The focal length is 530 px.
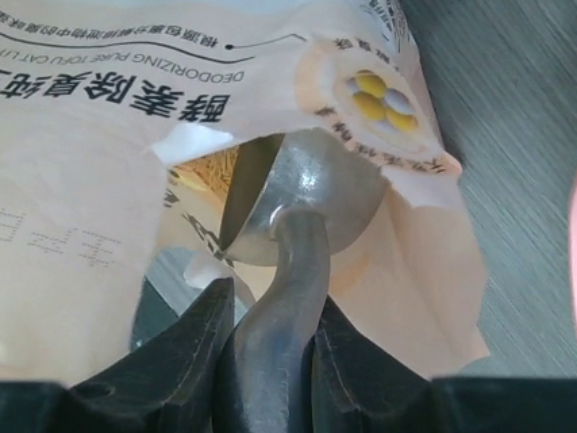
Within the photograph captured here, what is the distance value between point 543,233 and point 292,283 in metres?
0.228

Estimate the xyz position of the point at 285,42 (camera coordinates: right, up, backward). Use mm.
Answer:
(-1, 52, -160)

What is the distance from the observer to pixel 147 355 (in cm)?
9.0

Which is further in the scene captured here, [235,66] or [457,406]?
[235,66]

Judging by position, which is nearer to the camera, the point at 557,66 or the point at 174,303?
the point at 557,66

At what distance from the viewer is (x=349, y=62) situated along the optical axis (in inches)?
6.18

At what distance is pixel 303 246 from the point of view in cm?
13.4

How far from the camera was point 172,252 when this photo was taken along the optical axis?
409 millimetres

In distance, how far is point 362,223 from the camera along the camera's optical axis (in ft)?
0.542

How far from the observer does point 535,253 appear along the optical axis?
304mm

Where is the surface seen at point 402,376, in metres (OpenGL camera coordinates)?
(0.018, -0.025, -0.082)

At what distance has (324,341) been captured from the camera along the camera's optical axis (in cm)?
9.9

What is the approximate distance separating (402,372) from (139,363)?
0.043 m

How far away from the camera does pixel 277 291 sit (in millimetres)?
117

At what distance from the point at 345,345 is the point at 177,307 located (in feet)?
1.158

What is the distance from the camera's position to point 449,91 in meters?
0.287

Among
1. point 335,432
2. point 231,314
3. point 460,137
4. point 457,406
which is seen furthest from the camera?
point 460,137

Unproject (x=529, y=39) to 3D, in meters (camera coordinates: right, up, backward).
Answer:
(0.119, 0.087, -0.264)

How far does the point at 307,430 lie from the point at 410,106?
0.356 ft

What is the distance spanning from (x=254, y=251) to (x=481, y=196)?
0.189 metres

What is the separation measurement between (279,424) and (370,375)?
21 millimetres

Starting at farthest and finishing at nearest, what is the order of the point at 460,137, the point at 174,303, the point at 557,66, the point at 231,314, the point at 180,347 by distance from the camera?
the point at 174,303
the point at 460,137
the point at 557,66
the point at 231,314
the point at 180,347

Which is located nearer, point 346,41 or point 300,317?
point 300,317
